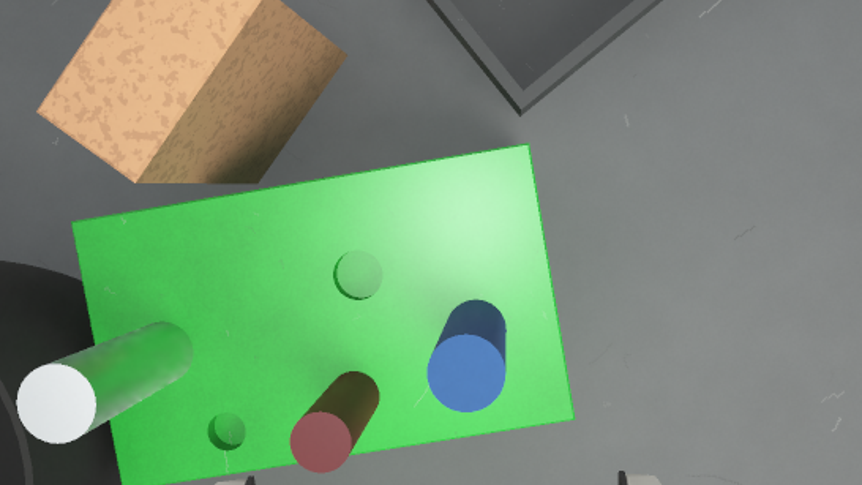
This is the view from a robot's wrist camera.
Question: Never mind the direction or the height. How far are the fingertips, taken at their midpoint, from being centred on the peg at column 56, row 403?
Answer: 7.6 cm

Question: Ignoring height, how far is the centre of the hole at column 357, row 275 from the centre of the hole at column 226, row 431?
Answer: 5.2 cm

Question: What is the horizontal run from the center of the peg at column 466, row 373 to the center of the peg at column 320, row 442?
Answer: 3.5 cm

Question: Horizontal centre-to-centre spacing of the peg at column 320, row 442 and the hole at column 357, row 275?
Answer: 3.0 cm

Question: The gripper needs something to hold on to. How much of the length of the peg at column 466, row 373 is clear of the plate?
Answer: 4.6 cm

